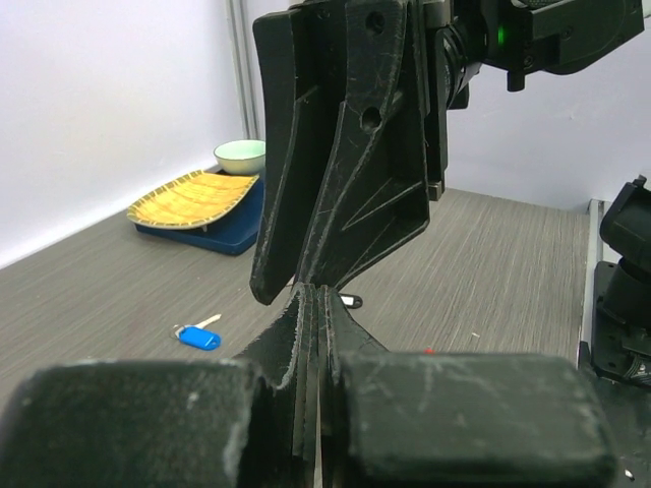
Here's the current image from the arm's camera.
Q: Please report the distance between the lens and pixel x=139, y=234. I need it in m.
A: 0.624m
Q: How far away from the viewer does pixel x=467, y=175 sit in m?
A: 0.748m
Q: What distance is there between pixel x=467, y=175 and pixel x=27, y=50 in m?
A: 0.724m
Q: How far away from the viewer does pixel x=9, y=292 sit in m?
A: 0.508m
